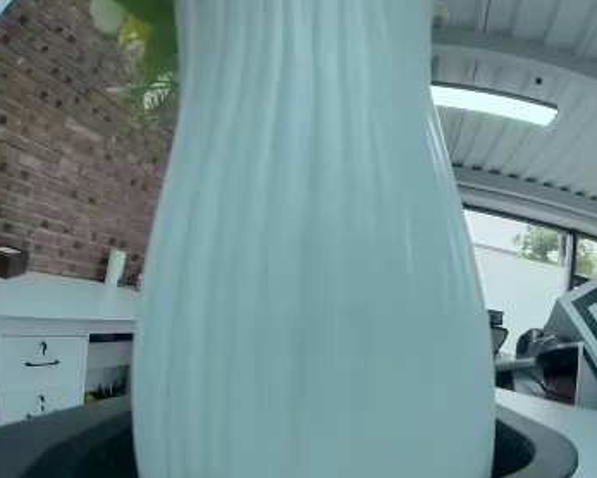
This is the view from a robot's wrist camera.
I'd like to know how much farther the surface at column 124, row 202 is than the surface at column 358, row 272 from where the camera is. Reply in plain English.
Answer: The surface at column 124, row 202 is 134.4 cm farther back.
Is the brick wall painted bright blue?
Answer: No, the brick wall is reddish-brown.
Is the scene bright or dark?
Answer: Bright
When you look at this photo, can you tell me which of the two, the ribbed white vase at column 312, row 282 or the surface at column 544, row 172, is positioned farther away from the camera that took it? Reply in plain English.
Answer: That's the surface at column 544, row 172.
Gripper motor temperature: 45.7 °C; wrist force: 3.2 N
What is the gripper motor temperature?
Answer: 45.7 °C
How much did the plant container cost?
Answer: Can't tell from the photo
